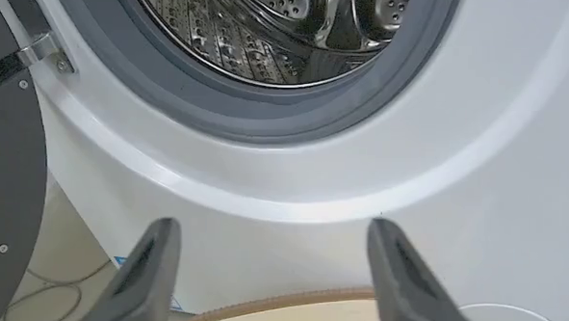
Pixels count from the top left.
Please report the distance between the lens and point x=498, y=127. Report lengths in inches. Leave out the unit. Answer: 13.6
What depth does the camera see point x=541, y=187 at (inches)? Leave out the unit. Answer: 13.7
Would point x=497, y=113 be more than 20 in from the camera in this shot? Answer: no
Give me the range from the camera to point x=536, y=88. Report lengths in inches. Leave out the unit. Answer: 12.6
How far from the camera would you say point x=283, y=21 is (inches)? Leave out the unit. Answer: 30.4
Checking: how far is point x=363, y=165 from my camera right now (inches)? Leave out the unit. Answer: 16.3
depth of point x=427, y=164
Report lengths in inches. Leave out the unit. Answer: 15.3
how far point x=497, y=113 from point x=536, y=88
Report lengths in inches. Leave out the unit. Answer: 1.3
